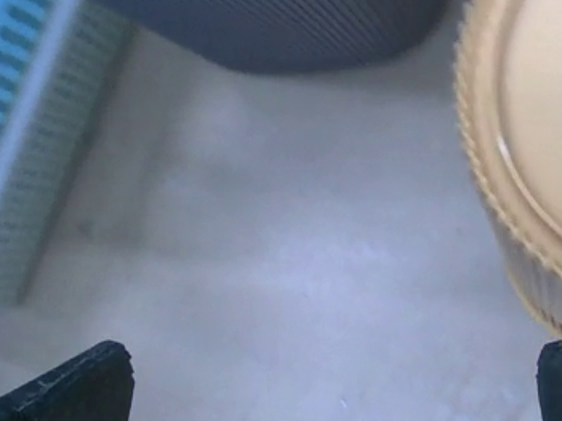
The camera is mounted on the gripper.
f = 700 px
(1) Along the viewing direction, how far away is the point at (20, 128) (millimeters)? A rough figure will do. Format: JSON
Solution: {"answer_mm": 474}
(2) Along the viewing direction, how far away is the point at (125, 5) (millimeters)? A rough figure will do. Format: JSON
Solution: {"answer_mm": 394}
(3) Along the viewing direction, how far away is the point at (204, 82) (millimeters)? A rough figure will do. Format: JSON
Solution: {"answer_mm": 545}
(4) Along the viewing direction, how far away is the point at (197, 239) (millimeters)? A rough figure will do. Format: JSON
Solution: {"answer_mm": 528}
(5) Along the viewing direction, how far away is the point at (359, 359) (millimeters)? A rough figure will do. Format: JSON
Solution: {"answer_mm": 463}
